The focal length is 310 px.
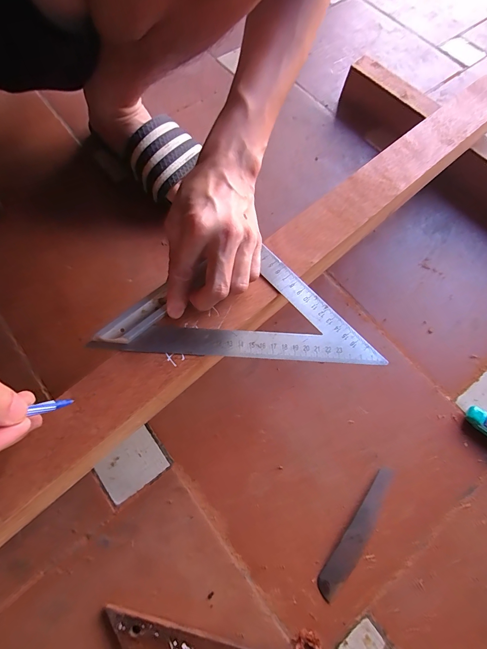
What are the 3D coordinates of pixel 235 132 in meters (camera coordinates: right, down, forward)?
(-0.007, -0.170, 0.277)

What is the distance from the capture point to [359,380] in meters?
0.39

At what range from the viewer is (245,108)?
27.4 centimetres

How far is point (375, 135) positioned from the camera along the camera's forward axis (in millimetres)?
510

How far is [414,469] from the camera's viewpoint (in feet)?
1.15

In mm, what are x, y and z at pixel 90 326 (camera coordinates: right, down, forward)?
(-195, 3, 396)

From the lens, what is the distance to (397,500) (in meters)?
0.34

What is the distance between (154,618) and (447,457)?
34.7 centimetres

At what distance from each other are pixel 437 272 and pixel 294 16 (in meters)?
0.34

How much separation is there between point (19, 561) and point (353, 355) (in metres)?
0.39

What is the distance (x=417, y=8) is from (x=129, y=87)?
2.349 ft

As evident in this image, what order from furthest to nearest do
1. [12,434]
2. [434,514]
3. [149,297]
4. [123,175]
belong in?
[123,175], [434,514], [149,297], [12,434]

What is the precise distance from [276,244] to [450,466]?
316 millimetres

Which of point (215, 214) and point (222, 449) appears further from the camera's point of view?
point (222, 449)

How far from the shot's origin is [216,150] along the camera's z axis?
274mm

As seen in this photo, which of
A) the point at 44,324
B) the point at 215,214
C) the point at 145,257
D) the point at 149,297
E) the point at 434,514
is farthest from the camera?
the point at 145,257

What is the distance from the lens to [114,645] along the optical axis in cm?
28.8

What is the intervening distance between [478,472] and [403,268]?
0.27 m

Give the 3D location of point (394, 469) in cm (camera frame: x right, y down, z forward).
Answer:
(16.9, 16.2, 34.9)

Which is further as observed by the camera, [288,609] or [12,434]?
[288,609]

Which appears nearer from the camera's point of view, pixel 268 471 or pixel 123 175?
pixel 268 471

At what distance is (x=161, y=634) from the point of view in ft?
0.94

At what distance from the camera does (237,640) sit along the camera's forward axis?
289 mm
